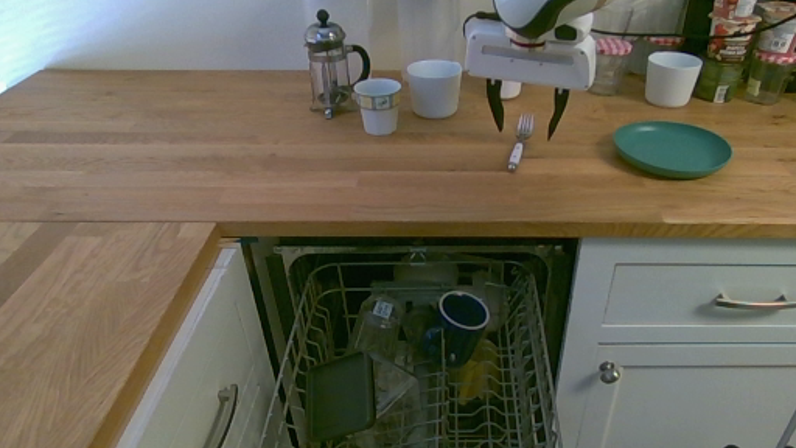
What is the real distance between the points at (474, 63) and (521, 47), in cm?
8.9
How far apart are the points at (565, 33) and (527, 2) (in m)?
0.161
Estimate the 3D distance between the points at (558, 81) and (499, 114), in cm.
12.2
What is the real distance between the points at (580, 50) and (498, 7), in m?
0.178
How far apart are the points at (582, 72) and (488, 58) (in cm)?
14.6
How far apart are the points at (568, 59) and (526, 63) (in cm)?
6.4
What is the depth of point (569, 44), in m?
0.885
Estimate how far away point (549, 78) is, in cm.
94.1
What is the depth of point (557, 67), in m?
0.924
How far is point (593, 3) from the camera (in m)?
0.778
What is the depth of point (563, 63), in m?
0.916
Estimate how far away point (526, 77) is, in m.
0.954
